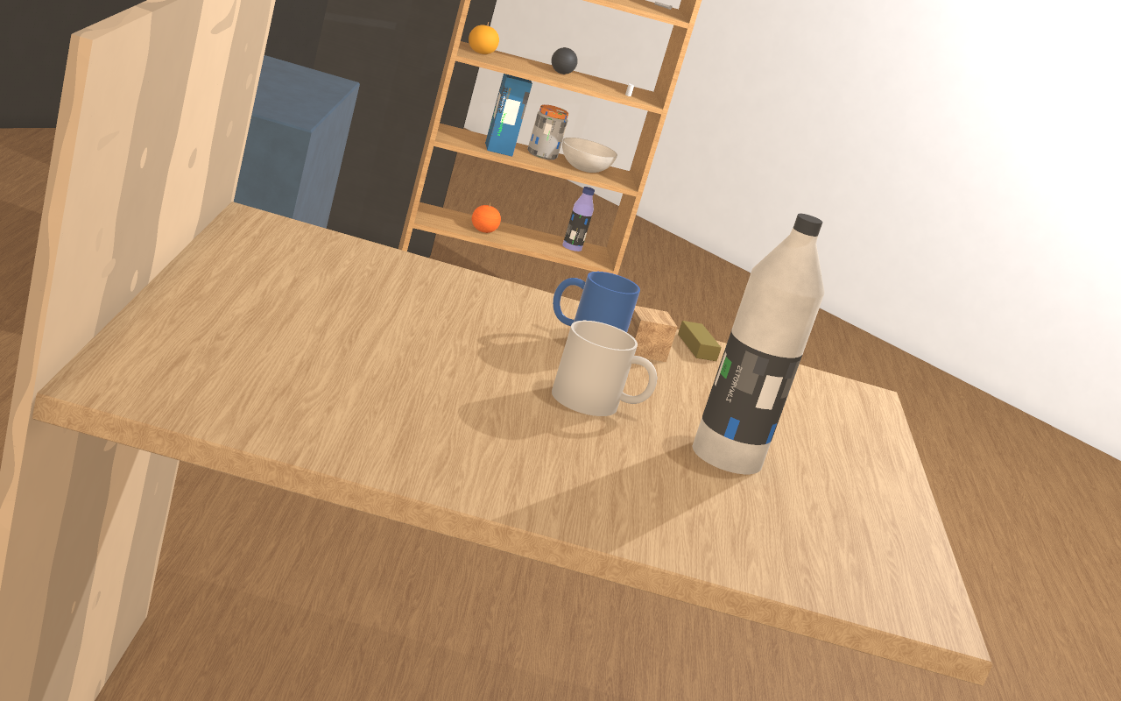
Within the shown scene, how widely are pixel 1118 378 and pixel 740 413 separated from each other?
300.9cm

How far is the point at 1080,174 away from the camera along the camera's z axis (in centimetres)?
451.2

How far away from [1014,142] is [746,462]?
306.8 centimetres

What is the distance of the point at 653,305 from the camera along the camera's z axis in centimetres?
466.4

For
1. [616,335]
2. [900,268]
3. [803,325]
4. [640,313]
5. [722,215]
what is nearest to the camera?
[803,325]

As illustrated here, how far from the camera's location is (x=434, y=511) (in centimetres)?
158.8

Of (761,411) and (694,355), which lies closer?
(761,411)

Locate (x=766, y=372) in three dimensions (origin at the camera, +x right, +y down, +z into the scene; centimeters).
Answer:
(23.8, 2.6, 181.9)

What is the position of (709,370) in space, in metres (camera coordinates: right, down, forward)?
(0.206, 0.027, 2.166)

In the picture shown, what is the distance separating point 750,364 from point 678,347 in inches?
15.73

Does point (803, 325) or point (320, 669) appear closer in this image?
point (803, 325)

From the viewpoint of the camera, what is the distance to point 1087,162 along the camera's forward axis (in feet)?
14.748

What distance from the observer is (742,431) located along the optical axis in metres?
1.847

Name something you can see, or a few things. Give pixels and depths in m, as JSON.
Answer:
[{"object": "block", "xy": [652, 333], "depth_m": 2.125}]

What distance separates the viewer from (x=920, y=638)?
161.1 cm

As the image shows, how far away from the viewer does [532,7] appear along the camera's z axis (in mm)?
5714

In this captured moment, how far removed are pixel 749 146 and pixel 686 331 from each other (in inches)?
120.62

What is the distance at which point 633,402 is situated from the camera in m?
1.925
